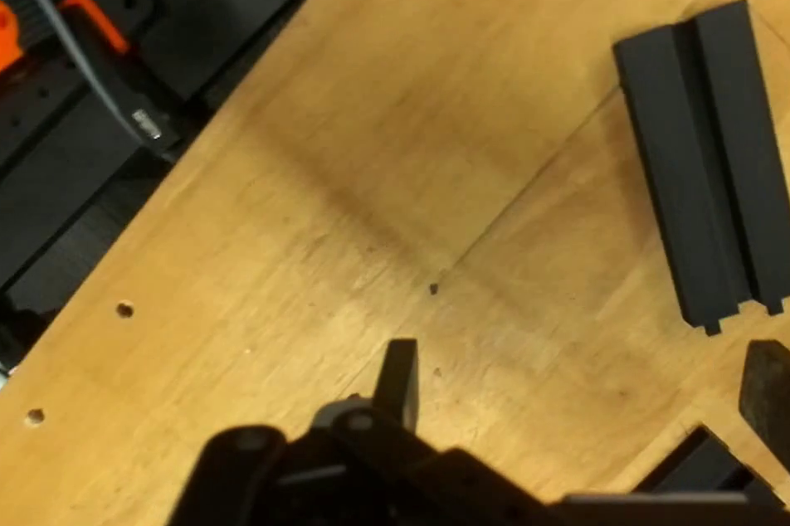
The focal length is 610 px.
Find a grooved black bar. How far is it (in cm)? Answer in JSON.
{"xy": [692, 80], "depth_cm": 30.3}
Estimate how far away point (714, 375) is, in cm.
34.0
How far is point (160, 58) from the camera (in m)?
0.38
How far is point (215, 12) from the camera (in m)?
0.38
